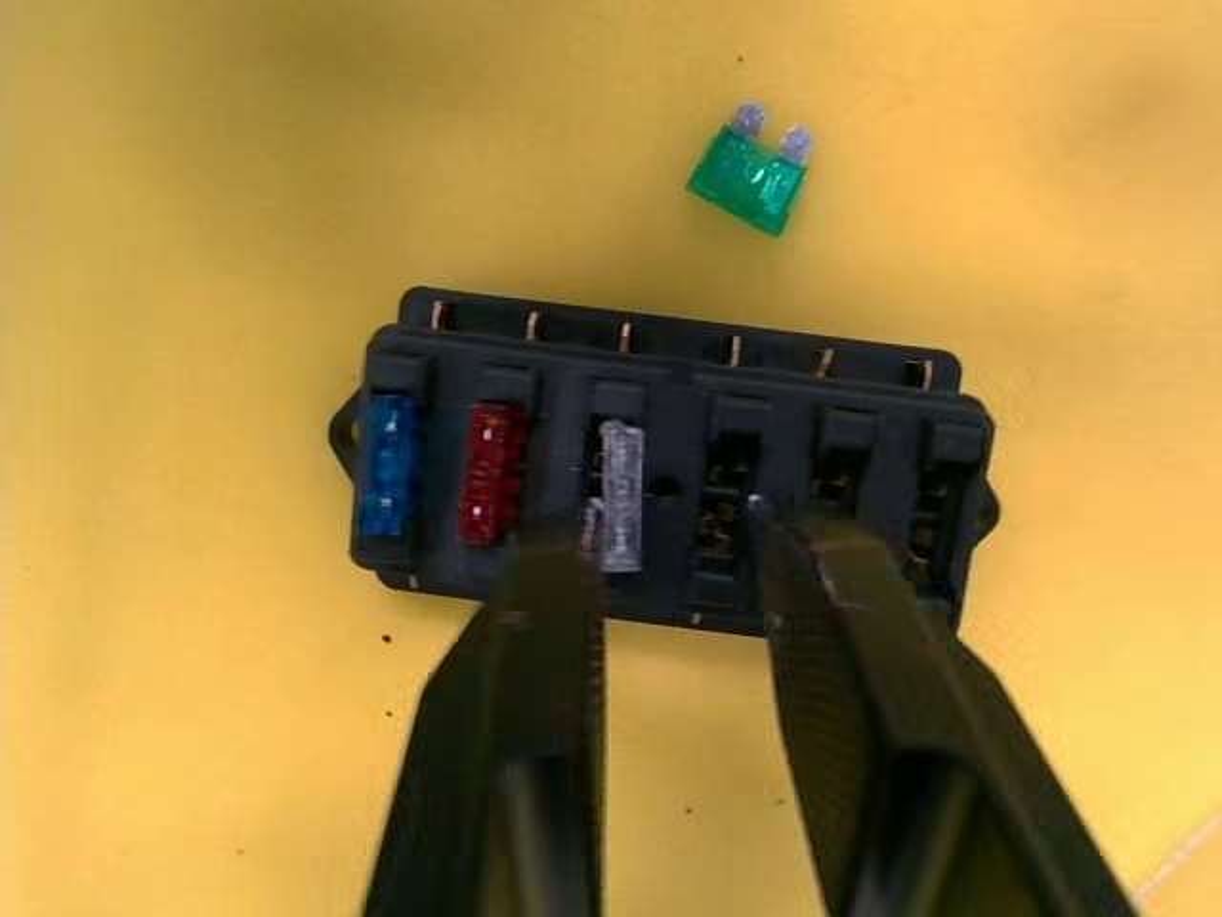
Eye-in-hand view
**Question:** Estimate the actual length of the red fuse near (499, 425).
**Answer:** 0.020 m

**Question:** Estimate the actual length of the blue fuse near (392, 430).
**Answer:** 0.019 m

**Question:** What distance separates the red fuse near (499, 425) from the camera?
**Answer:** 0.103 m

